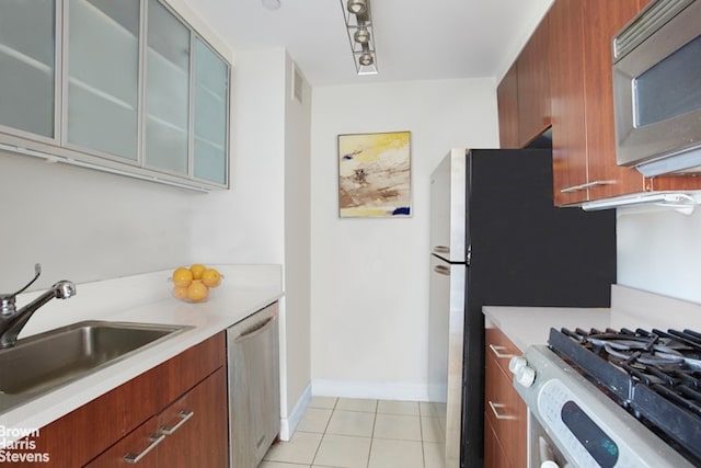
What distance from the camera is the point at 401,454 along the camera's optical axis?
1.98 meters

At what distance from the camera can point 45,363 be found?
1209 mm

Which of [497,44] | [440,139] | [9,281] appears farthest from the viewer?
[440,139]

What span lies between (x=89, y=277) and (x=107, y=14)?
1131 millimetres

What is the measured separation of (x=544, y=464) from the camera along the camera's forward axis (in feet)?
2.72

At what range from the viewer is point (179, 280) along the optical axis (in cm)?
177

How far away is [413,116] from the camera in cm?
266

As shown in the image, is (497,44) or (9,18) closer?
(9,18)

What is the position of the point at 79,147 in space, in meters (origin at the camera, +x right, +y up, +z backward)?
(-0.95, 0.30, -1.18)

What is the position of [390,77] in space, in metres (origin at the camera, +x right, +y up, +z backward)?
(0.31, 1.21, -2.59)

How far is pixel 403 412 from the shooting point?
2.45 metres

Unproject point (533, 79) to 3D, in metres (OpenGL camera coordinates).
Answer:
(0.95, 0.80, -1.73)

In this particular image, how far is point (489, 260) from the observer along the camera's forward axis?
1643 mm

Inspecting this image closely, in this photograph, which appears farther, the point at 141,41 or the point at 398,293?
the point at 398,293

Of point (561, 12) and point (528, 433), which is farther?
point (561, 12)

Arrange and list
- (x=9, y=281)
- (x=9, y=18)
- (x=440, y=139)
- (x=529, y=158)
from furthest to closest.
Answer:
(x=440, y=139)
(x=529, y=158)
(x=9, y=281)
(x=9, y=18)

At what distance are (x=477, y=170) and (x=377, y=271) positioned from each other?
1.28 meters

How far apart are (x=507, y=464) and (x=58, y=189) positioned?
7.04 feet

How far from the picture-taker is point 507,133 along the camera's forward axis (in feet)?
7.45

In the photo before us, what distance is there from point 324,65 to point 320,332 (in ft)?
6.71

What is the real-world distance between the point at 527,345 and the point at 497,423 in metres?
0.52

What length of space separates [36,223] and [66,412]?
96 centimetres

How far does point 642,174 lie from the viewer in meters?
0.93
